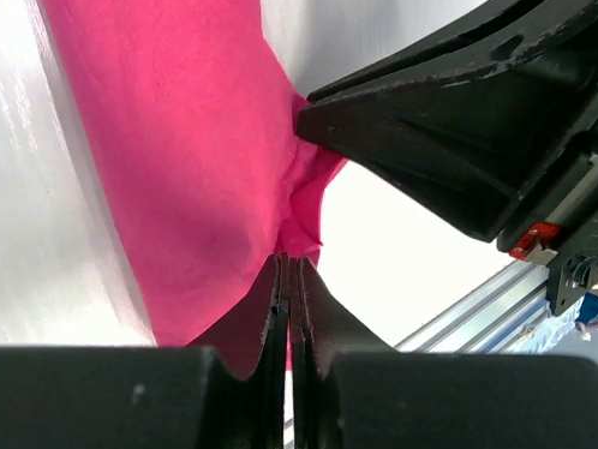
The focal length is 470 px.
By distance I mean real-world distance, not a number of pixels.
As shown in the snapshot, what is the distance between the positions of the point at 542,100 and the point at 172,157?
107 millimetres

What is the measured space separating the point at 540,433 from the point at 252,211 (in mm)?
142

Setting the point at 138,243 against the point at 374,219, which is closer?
the point at 138,243

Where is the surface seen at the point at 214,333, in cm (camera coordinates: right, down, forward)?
(-1.6, 2.0, 8.7)

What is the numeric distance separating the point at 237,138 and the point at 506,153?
0.085 m

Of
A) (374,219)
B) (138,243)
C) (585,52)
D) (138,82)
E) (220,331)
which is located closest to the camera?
(220,331)

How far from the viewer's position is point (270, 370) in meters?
0.064

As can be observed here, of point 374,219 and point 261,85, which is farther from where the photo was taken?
point 374,219

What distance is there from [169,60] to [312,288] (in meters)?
0.077

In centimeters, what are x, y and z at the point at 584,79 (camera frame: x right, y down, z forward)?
(7.0, -3.5, 11.3)

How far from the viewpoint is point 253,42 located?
0.148m

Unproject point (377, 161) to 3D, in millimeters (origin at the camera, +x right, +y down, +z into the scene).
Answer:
(28, -23, 168)

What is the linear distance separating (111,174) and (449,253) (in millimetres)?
207

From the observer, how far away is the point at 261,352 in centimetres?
7.6

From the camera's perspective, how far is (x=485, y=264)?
0.314 meters

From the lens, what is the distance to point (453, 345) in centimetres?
32.5

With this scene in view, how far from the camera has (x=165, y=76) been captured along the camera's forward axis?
0.134m

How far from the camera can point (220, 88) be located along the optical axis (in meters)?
0.146

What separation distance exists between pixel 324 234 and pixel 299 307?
0.116 m

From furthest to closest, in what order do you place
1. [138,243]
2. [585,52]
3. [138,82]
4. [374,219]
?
[374,219]
[138,243]
[138,82]
[585,52]

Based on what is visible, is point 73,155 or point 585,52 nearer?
point 585,52

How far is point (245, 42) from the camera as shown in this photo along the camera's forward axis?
0.146 m

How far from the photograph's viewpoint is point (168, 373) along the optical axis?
1.30 inches
